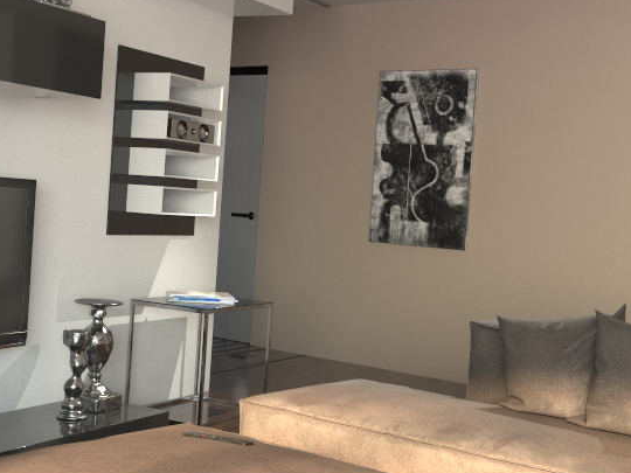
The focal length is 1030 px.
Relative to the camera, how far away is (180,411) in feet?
17.0

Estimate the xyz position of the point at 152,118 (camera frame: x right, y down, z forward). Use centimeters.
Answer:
(-78, -57, 495)

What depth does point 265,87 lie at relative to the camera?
7719 millimetres

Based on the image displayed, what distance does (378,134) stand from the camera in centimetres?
700

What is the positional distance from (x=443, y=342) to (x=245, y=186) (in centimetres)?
207

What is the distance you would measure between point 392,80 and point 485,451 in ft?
13.9

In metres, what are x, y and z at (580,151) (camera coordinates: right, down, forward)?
(1.59, -0.51, 6.12)

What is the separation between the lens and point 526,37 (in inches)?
250

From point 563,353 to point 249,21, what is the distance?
4933 mm

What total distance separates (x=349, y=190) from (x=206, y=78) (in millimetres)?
1898

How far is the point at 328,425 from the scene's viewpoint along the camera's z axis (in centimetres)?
340

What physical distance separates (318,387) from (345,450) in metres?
0.53

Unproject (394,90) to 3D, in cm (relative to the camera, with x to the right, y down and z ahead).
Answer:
(53, -99, 692)

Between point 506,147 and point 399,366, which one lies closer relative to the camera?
point 506,147

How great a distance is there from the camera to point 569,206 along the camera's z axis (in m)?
6.16

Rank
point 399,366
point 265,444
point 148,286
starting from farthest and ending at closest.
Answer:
point 399,366, point 148,286, point 265,444

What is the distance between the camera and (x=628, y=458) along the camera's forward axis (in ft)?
9.74

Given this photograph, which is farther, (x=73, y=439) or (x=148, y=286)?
(x=148, y=286)

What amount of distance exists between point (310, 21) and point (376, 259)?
181 centimetres

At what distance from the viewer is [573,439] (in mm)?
3126

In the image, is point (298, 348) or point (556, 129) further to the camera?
point (298, 348)

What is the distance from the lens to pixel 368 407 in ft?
11.5

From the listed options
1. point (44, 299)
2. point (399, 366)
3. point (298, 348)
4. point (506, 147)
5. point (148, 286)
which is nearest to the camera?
point (44, 299)
